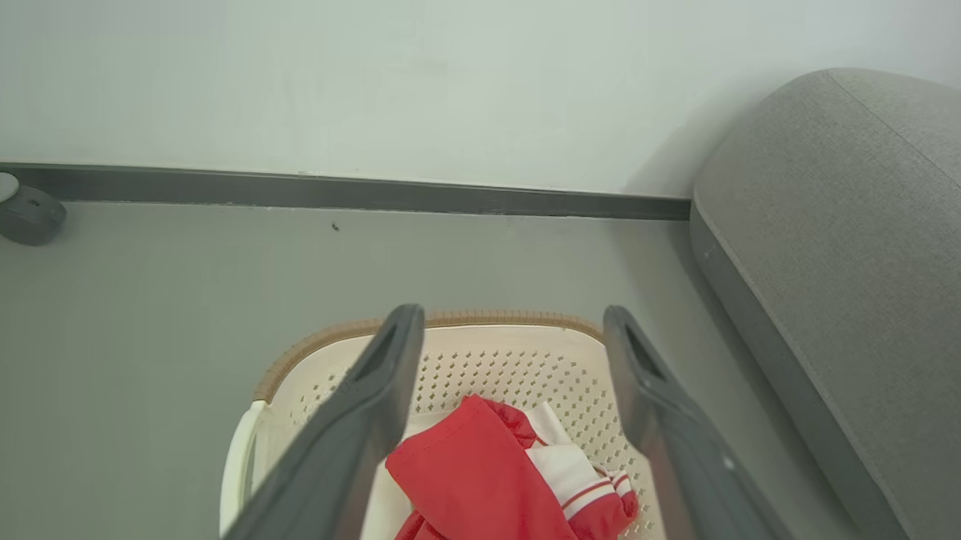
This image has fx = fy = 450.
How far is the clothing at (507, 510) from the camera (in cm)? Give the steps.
Real span ≈ 17.7 cm
Edge pixels: (414, 505), (633, 518)
Apparent span = √((633 − 414)² + (518 − 505)²) = 219 px
Depth = focal length × real span / apparent span = 450 × 17.7 / 219 = 36.4 cm
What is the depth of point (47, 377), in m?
0.385
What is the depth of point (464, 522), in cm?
33.6
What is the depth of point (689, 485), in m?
0.074
